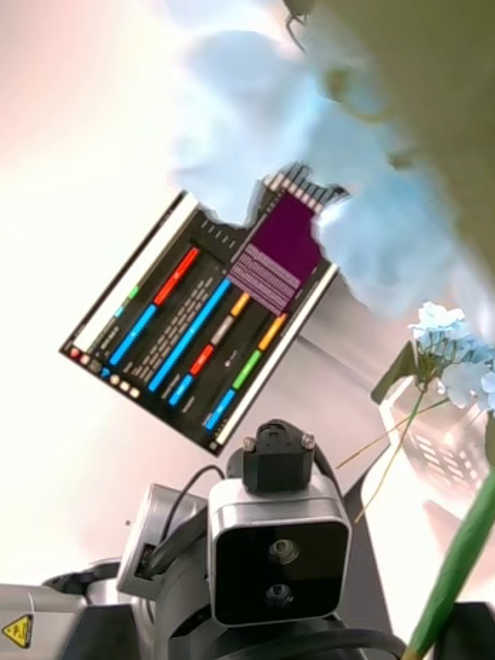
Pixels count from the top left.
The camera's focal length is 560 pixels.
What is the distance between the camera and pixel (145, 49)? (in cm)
Approximately 210.8 centimetres
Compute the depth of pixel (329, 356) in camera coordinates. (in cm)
Approximately 241.0 centimetres
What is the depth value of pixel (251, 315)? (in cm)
Approximately 203.4 centimetres
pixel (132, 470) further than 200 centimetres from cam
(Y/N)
Y
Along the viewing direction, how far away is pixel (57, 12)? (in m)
Approximately 2.068 metres
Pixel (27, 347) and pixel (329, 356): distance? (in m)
Approximately 1.294 metres
